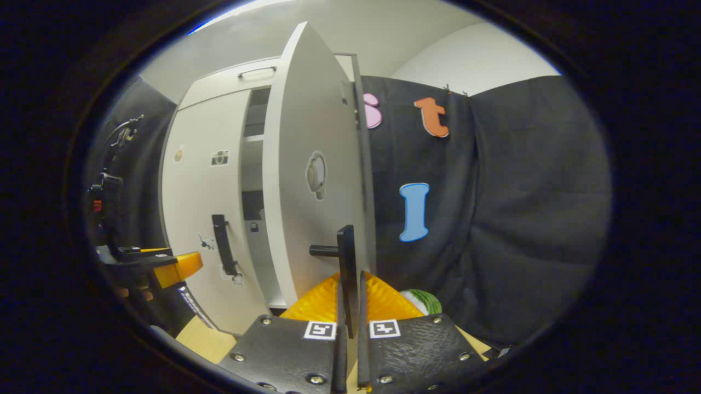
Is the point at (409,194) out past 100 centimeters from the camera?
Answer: No.
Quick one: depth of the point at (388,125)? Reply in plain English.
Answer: 73.8 centimeters, roughly.
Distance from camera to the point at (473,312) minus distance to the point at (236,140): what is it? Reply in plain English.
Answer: Approximately 41.7 centimeters.
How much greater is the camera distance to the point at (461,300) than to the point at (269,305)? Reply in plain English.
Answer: 50.4 centimeters behind.
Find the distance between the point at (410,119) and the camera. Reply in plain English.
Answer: I'd estimate 74.7 centimeters.
